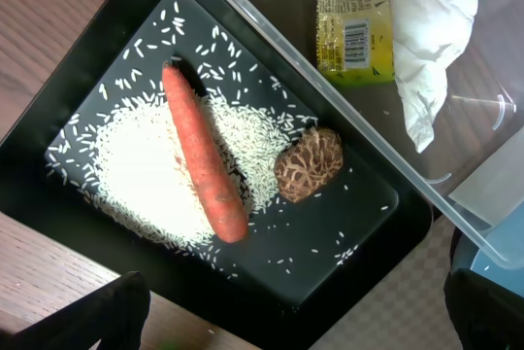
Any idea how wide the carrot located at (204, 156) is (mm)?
22 millimetres
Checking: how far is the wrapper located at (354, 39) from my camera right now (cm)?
21.0 centimetres
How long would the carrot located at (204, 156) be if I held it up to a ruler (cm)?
13.2 centimetres
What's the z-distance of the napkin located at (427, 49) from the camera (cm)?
22.6 centimetres
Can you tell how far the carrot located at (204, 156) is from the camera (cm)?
22.2 centimetres
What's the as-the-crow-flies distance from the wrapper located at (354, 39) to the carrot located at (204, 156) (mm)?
130 millimetres
